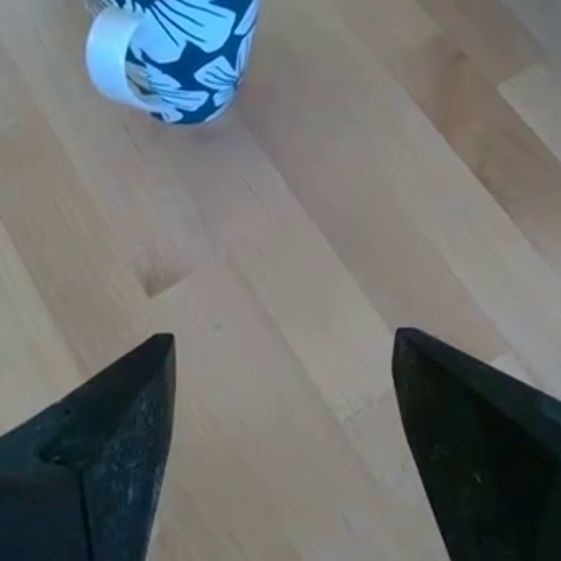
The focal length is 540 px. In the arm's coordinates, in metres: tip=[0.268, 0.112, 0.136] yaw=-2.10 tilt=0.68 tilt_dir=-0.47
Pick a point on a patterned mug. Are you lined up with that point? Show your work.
Patterned mug: at (168, 40)
Spot straight below the gripper: (276, 405)
Error right in the image ≈ -0.043 m
Error up in the image ≈ 0.137 m
Image right, in the arm's axes = (cos(yaw), sin(yaw)) = (cos(-2.10), sin(-2.10)) = (-0.505, -0.863)
Image up, in the arm's axes = (-sin(yaw), cos(yaw)) = (0.863, -0.505)
Move = error right × image right + error up × image up = -0.043 × (-0.505, -0.863) + 0.137 × (0.863, -0.505) = (0.140, -0.032) m
Target = tip + move = (0.268, 0.112) + (0.140, -0.032) = (0.408, 0.080) m
Length of the move = √(0.140² + (-0.032)²) = 0.144 m
Lined up (within 0.02 m)? 0.144 ≥ 0.02, so no
